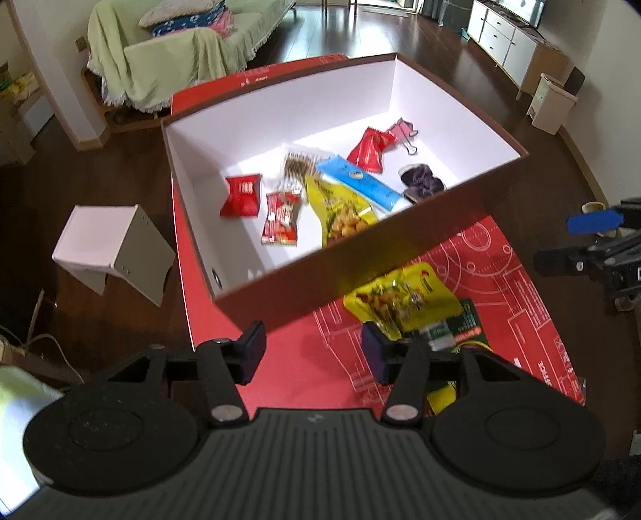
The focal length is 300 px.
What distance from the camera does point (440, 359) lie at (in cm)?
9.0

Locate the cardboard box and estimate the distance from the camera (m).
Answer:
(400, 244), 0.265 m

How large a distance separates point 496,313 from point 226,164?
0.399 m

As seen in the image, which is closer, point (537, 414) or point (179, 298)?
point (537, 414)

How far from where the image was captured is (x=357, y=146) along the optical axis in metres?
0.386

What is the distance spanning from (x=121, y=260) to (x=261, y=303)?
0.734 meters

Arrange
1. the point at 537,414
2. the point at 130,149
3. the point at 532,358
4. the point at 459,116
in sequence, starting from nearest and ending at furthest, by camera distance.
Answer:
1. the point at 537,414
2. the point at 532,358
3. the point at 459,116
4. the point at 130,149

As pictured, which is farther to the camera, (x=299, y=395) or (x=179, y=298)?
(x=179, y=298)

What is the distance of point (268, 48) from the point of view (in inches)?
81.12

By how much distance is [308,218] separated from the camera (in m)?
0.355

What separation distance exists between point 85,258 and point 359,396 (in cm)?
87.7

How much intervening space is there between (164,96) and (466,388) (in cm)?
173.2

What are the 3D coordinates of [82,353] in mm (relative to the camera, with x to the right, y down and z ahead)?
(-918, 391, 865)

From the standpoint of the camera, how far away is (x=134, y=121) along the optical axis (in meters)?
1.484

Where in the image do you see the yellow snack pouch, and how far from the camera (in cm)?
[400, 300], 28.4 cm

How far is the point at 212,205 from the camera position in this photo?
36.9 cm

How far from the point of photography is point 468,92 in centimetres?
176.2

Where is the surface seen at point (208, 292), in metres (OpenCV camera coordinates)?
(-0.069, 0.024, 0.186)

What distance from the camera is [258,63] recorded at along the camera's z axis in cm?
189.1
